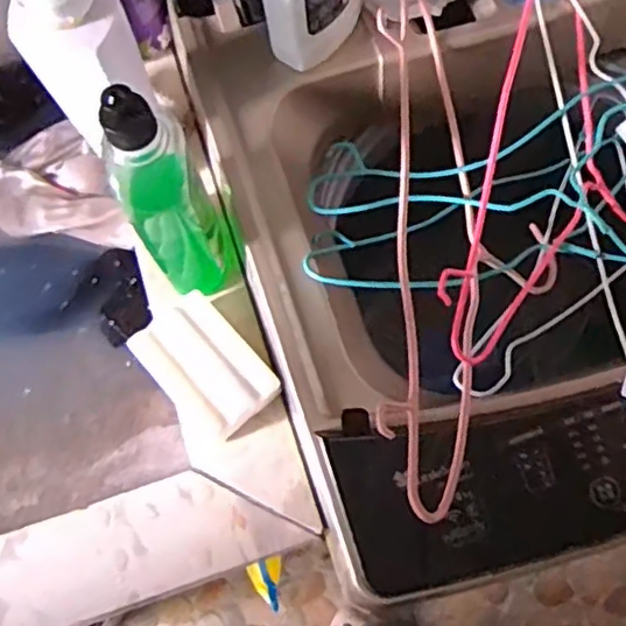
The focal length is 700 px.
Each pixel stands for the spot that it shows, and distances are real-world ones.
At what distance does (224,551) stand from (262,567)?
259 mm

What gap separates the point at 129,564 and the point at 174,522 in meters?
0.042

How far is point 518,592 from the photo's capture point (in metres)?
1.312

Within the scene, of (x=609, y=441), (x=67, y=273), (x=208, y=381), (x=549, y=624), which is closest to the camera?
(x=609, y=441)

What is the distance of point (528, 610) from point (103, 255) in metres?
1.066

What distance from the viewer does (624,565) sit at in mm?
1288

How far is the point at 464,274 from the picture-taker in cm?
47.5

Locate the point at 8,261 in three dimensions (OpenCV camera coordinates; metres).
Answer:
(-0.290, -0.049, 0.693)

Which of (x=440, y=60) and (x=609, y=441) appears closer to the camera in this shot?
(x=609, y=441)

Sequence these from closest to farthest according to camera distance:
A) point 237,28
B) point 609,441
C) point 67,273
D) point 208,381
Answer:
point 609,441 → point 208,381 → point 237,28 → point 67,273

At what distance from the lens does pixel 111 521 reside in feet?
1.738

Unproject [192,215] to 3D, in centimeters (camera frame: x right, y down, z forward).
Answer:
(-7.9, -6.5, 47.2)

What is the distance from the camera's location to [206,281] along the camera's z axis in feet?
1.904

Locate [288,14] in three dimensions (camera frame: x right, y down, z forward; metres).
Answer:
(-0.017, -0.218, 0.519)

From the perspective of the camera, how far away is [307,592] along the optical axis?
134.9 centimetres

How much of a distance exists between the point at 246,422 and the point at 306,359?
76 mm

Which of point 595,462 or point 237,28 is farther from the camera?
point 237,28

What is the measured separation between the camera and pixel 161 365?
1.797ft

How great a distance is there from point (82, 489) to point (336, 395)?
0.741 ft

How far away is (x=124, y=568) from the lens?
0.517m

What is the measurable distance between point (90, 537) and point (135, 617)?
3.102 ft

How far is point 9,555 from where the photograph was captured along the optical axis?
526 millimetres

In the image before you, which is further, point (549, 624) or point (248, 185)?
point (549, 624)
